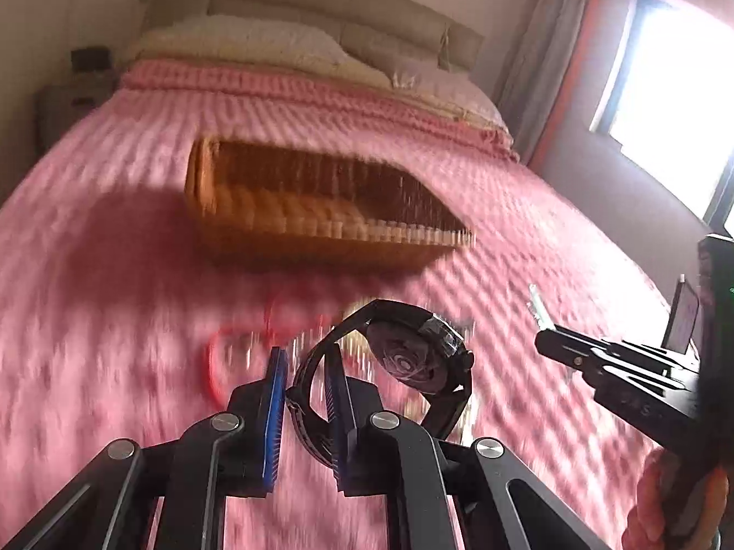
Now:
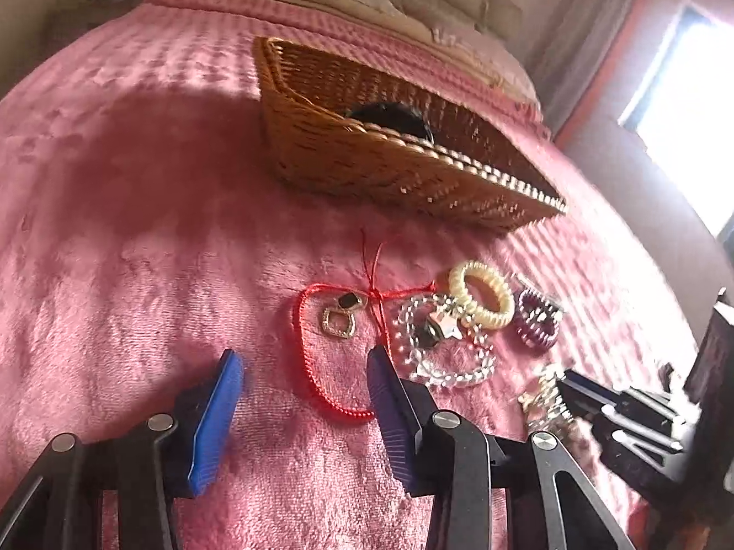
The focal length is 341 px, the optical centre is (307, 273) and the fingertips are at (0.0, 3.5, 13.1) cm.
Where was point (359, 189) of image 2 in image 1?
[267, 258]
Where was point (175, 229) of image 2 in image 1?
[136, 300]
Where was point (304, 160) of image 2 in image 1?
[220, 244]
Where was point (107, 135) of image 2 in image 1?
[91, 230]
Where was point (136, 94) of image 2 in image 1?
[111, 193]
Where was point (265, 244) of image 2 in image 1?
[193, 308]
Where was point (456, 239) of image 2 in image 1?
[359, 285]
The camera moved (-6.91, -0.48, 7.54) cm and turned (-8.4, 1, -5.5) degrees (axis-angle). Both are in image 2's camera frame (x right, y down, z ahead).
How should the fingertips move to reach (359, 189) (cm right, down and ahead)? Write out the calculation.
Same point in image 1: (267, 258)
Lens distortion: small
Without the rotation = (267, 258) rotated by (8.4, -1, 5.5) degrees = (264, 203)
Shift in x = 264 - 359 = -95 px
Pixels from centre = 264 - 307 = -43 px
Depth = (focal length * move right - pixels from centre * move ahead) / shift = (341 * (-6.91) - (-43) * 7.54) / (-95) = (-2356.31 - (-324.22)) / (-95) = -2032.09 / (-95) = 21.4 cm
Right of the camera ≈ 3.4 cm
Down from the camera ≈ -5.4 cm
From the fingertips = (right, down, depth) - fingertips = (3.4, -5.4, 21.4) - (0.0, 3.5, 13.1) = (3.4, -8.9, 8.3) cm
Would the fingertips close on that exact spot? no
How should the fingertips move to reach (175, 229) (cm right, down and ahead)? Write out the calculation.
Same point in image 1: (136, 300)
Lens distortion: too large to triangulate
Depth by eye ≈ 15.9 cm
Right of the camera ≈ -6.5 cm
Down from the camera ≈ -2.2 cm
From the fingertips = (right, down, depth) - fingertips = (-6.5, -2.2, 15.9) - (0.0, 3.5, 13.1) = (-6.5, -5.7, 2.8) cm
Would the fingertips close on that exact spot? no
